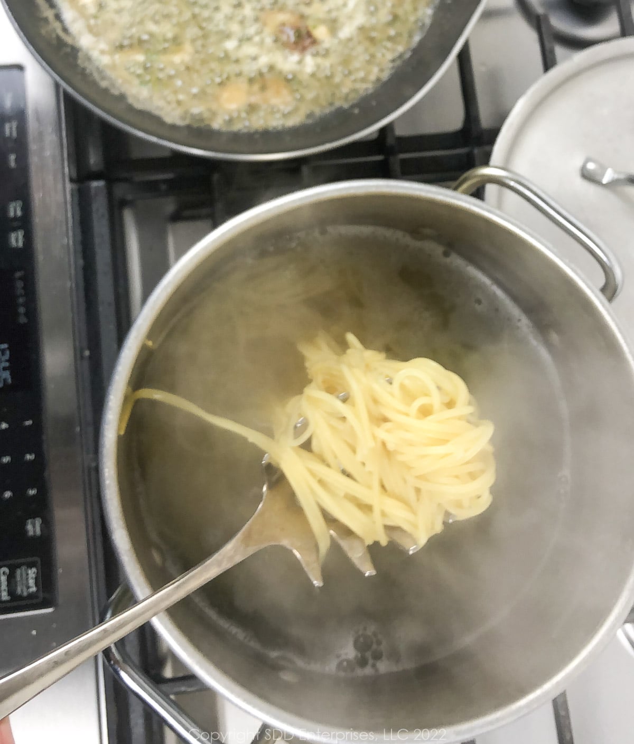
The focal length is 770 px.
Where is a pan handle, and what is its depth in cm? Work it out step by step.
Pixel: (549, 213)
Opposite edges: (479, 167), (622, 274)
Size in the image = sqrt((622 - 479)^2 + (274 - 167)^2) = 179 px
True size: about 7.8 cm
Distance from the camera = focal length * true size / size in the image = 770 * 7.8 / 179 = 33.6 cm
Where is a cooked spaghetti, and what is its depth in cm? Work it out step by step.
Pixel: (372, 443)
Opposite edges: (134, 393), (494, 473)
Size in the image = sqrt((494 - 134)^2 + (473 - 393)^2) = 369 px
True size: about 16.8 cm
Distance from the camera = focal length * true size / size in the image = 770 * 16.8 / 369 = 35.1 cm
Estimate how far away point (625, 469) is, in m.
0.35
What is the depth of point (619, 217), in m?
0.40
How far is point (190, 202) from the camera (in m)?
0.38
